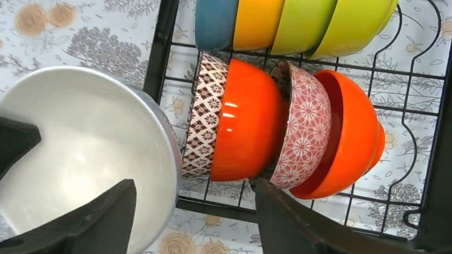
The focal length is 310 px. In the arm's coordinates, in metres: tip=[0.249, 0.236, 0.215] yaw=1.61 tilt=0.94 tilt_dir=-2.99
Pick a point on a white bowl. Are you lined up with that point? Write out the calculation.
White bowl: pixel (106, 134)
Where the gripper would land if lowered straight down: (215, 177)
Offset right in the picture ≈ -0.072 m
Offset up in the picture ≈ 0.031 m
Picture right, in the arm's axes = (cos(yaw), sin(yaw)) = (cos(1.61), sin(1.61)) = (-0.039, 0.999)
Picture up, in the arm's axes = (-sin(yaw), cos(yaw)) = (-0.999, -0.039)
Move = offset right * picture right + offset up * picture up = -0.072 * (-0.039, 0.999) + 0.031 * (-0.999, -0.039) = (-0.028, -0.073) m
Target = tip + move = (0.249, 0.236) + (-0.028, -0.073) = (0.221, 0.163) m
Distance to move = sqrt((-0.028)^2 + (-0.073)^2) = 0.078 m
Lined up (within 0.02 m)? 0.078 >= 0.02, so no
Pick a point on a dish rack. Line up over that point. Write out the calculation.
Dish rack: pixel (428, 216)
Where the gripper would land if lowered straight down: (215, 177)
Offset right in the picture ≈ 0.194 m
Offset up in the picture ≈ -0.038 m
Picture right, in the arm's axes = (cos(yaw), sin(yaw)) = (cos(1.61), sin(1.61)) = (-0.039, 0.999)
Picture up, in the arm's axes = (-sin(yaw), cos(yaw)) = (-0.999, -0.039)
Move = offset right * picture right + offset up * picture up = 0.194 * (-0.039, 0.999) + (-0.038) * (-0.999, -0.039) = (0.030, 0.195) m
Target = tip + move = (0.249, 0.236) + (0.030, 0.195) = (0.279, 0.431) m
Distance to move = sqrt(0.030^2 + 0.195^2) = 0.197 m
Lined up before the move (within 0.02 m)? 0.197 >= 0.02, so no
